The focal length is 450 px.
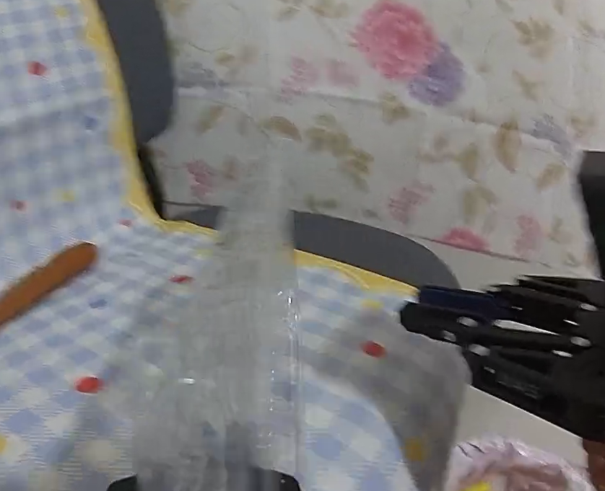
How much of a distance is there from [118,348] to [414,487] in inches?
7.75

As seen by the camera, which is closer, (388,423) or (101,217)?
(388,423)

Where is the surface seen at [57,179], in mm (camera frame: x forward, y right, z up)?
(394, -238, 76)

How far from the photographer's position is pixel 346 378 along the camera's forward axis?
254 millimetres

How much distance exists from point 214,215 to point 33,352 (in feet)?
0.935

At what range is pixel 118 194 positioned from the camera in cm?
46.2

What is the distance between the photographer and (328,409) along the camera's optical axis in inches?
8.93

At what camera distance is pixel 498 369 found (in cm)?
17.5

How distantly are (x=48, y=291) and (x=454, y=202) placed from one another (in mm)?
535

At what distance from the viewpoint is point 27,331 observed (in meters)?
0.263

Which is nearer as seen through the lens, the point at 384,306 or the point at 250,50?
the point at 384,306

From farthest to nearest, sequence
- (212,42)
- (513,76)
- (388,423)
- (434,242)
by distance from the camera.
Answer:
(434,242)
(212,42)
(513,76)
(388,423)

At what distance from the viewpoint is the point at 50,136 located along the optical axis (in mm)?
378

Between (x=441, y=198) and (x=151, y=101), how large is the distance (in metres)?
0.408

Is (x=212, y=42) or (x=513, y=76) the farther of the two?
(x=212, y=42)

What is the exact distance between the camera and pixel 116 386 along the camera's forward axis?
22.0 centimetres

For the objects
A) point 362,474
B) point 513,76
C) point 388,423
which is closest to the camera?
point 362,474

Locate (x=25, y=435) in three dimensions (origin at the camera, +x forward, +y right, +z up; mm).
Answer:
(169, -132, -89)

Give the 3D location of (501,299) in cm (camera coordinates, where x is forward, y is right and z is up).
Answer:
(24.5, 11.9, -2.6)

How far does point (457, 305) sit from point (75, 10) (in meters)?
0.459

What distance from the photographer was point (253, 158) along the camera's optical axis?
25.50 inches

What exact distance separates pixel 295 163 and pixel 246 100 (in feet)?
0.374

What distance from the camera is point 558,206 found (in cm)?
59.5
